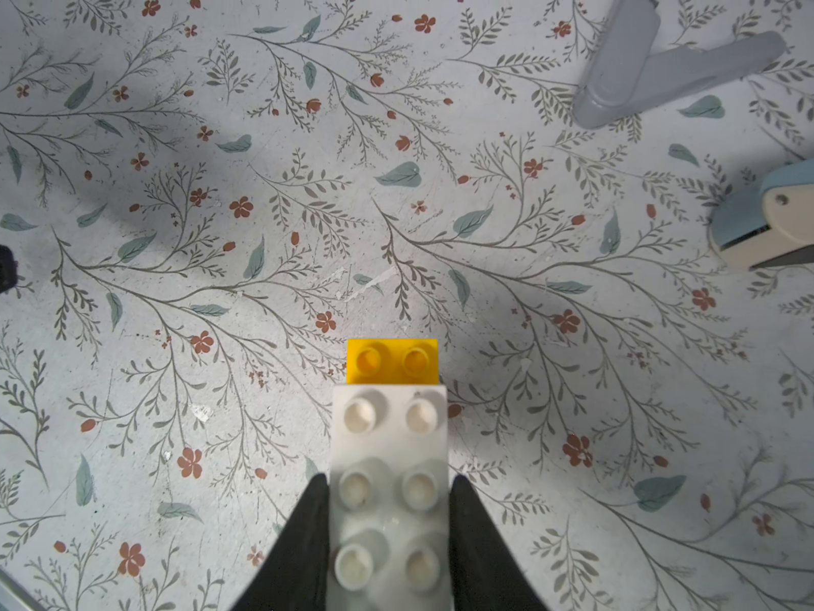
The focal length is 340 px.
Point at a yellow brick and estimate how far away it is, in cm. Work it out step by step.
Position in the image: (383, 361)
Edges: (347, 362), (437, 362)
Span in the image = 437 − 347 = 90 px
Real span ≈ 2.8 cm
Distance from the camera = focal length × real span / span in the image = 340 × 2.8 / 90 = 10.6 cm
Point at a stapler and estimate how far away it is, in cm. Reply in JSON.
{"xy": [766, 215], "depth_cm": 19.4}
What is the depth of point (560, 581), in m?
0.203
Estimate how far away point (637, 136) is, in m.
0.250
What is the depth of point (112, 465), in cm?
22.8
